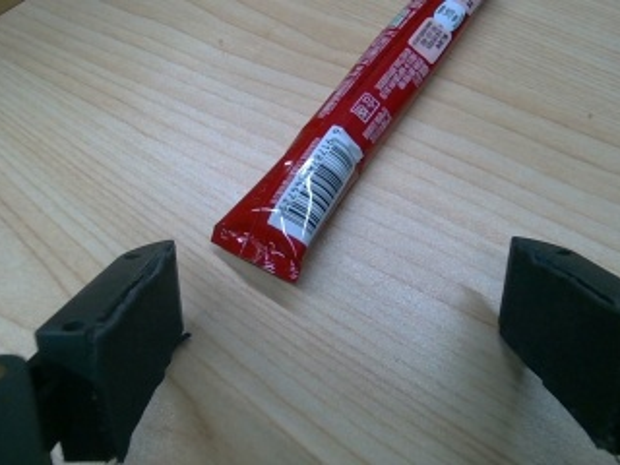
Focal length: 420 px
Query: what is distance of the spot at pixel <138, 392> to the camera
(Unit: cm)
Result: about 6.8 cm
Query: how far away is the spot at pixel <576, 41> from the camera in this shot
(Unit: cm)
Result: about 15.5 cm
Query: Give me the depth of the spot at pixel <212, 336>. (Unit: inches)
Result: about 4.0 in
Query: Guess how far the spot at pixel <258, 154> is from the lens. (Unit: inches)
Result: about 5.1 in
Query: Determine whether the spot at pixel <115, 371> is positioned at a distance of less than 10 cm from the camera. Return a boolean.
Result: true
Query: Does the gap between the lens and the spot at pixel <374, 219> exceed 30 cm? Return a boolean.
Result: false
